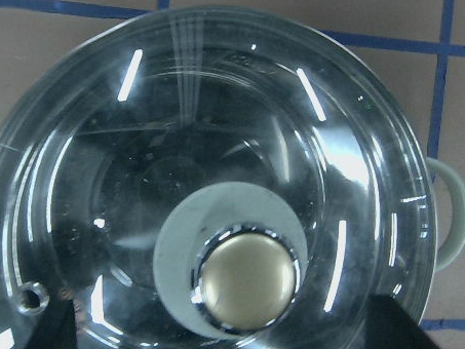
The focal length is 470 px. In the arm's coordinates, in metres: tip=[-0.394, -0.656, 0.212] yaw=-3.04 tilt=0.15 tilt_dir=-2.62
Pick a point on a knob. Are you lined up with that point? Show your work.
Knob: at (248, 275)
Spot straight below the gripper: (203, 284)
Offset right in the picture ≈ 0.017 m
Offset up in the picture ≈ 0.002 m
Picture right, in the arm's axes = (cos(yaw), sin(yaw)) = (cos(-3.04), sin(-3.04)) = (-0.995, -0.101)
Picture up, in the arm's axes = (-sin(yaw), cos(yaw)) = (0.101, -0.995)
Move = offset right × picture right + offset up × picture up = 0.017 × (-0.995, -0.101) + 0.002 × (0.101, -0.995) = (-0.017, -0.004) m
New position = tip + move = (-0.394, -0.656) + (-0.017, -0.004) = (-0.411, -0.660) m
Length of the move = √((-0.017)² + (-0.004)²) = 0.017 m
Lined up (within 0.02 m)? 0.017 < 0.02, so yes
